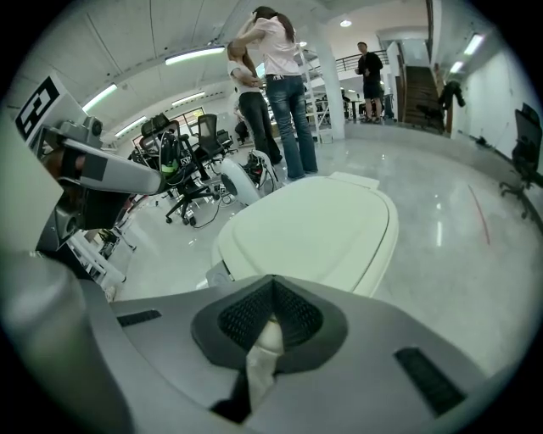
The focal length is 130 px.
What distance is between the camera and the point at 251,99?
3.365ft

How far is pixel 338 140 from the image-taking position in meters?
2.129

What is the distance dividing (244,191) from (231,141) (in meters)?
4.408

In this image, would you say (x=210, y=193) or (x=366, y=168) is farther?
(x=210, y=193)

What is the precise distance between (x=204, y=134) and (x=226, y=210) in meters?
1.244

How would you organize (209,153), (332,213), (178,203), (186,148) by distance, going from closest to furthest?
(332,213), (186,148), (178,203), (209,153)

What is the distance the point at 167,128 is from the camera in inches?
38.89

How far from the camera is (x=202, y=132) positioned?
1403 mm

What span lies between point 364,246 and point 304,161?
117.9cm

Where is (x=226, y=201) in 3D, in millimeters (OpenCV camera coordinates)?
(-449, -135, 1204)

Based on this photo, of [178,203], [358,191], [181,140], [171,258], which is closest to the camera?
[358,191]

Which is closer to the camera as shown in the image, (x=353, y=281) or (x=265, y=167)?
(x=353, y=281)

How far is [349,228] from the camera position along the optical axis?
0.137 meters

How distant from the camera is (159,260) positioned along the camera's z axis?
2.581ft

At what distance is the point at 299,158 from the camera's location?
40.33 inches

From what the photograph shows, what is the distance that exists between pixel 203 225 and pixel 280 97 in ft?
3.899

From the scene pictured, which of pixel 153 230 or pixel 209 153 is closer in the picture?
pixel 153 230

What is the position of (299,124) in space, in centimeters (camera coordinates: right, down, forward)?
(22.9, -77.8, 95.0)

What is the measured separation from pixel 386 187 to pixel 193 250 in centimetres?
145.1

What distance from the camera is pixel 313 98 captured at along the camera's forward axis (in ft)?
5.715

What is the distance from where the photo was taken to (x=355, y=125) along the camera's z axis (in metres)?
1.929

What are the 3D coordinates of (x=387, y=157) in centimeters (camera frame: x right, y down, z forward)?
(135.6, -68.9, 114.5)

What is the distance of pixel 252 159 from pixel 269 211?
0.828 m
